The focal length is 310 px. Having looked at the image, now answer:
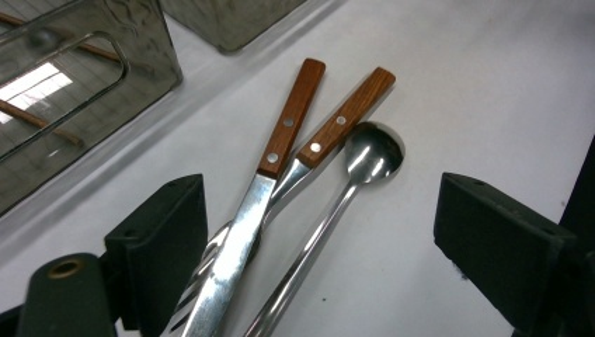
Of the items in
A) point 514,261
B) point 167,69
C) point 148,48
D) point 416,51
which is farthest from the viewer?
point 416,51

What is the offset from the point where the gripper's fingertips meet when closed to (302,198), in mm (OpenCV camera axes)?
(-7, 10, 63)

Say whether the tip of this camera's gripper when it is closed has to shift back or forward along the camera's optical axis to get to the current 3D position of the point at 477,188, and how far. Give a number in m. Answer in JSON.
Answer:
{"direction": "back", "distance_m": 0.030}

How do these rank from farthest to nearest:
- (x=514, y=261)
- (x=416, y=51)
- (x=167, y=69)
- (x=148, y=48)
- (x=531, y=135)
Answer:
(x=416, y=51)
(x=531, y=135)
(x=167, y=69)
(x=148, y=48)
(x=514, y=261)

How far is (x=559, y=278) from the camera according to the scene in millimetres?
62

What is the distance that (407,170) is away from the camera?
0.191m

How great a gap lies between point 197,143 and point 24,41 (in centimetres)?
9.0

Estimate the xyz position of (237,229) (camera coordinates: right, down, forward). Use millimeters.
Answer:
(-30, 31, 155)

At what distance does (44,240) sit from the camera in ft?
0.507

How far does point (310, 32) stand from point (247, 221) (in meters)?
0.164

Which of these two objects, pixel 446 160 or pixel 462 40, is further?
pixel 462 40

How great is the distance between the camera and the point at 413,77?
0.228 meters

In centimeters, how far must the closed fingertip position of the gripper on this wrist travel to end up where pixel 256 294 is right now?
7.3

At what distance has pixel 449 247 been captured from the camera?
0.092 metres

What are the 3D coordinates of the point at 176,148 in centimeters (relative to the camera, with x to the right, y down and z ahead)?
(-7.4, -1.3, 18.6)

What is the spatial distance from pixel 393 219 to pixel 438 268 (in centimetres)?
3.4

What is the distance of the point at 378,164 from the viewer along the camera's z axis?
0.183 meters

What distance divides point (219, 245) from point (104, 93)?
0.102 meters

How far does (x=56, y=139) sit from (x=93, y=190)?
0.032 metres

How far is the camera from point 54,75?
0.200 metres

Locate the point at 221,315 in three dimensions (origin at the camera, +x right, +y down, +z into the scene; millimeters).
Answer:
(-36, 69, 143)

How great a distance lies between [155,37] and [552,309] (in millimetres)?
198

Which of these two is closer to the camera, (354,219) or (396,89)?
(354,219)

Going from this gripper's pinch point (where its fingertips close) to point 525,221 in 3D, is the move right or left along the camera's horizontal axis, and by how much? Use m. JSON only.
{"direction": "right", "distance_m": 0.041}

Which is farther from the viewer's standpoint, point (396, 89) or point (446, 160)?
point (396, 89)

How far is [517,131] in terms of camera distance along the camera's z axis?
21.2 centimetres

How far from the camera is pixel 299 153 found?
0.581 feet
